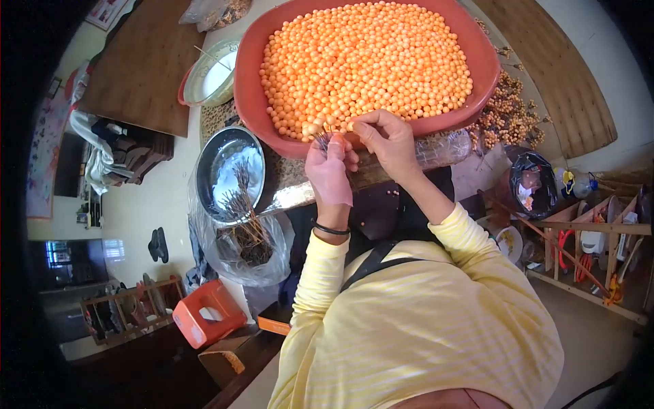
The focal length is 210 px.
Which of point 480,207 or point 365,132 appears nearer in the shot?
point 365,132

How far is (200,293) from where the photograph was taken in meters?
0.807

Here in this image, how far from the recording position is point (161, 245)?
3.469ft

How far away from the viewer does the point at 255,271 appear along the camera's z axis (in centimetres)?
77.8

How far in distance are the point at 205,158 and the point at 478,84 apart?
60.6cm

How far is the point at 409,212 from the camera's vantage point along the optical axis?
479mm

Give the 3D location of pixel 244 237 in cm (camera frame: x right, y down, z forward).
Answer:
(-45.7, 14.4, 84.2)

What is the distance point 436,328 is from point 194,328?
104.2cm

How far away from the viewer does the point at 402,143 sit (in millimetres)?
280

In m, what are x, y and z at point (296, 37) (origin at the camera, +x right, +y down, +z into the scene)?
(-0.109, -0.357, 0.332)

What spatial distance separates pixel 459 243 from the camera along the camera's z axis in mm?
315

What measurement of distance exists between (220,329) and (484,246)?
1.140m

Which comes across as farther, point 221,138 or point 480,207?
point 480,207

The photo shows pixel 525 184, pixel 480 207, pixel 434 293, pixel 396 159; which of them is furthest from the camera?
pixel 480 207

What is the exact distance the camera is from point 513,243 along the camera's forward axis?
2.119 feet

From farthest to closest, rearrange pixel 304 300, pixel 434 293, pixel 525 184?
pixel 525 184 → pixel 304 300 → pixel 434 293

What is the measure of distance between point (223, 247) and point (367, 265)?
681mm

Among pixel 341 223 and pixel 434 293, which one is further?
pixel 341 223

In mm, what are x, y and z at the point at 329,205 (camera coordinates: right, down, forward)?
(-26, 1, 294)

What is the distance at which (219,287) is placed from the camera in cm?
89.9

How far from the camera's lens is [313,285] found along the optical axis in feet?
1.067

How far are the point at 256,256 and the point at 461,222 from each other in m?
0.829

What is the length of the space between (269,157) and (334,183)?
0.643ft
